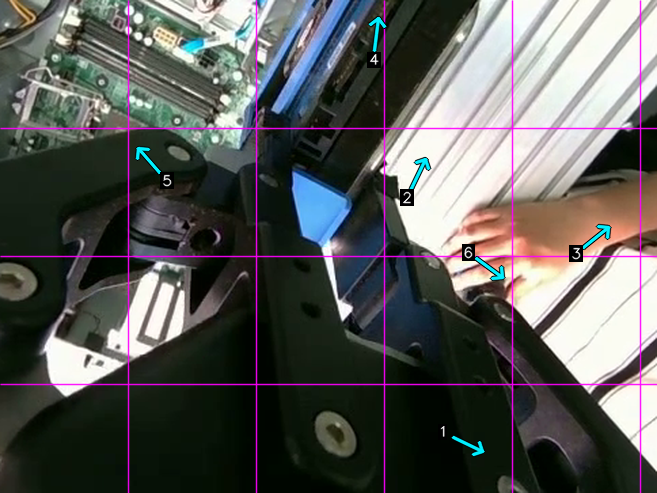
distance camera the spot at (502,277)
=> 55.8 cm
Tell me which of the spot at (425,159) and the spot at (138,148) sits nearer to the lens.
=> the spot at (138,148)
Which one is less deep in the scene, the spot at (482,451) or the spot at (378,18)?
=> the spot at (482,451)
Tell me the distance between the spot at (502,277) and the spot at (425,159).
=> 14.2 cm
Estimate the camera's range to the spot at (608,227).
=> 56.8 cm
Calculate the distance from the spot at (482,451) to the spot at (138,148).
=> 7.8 cm
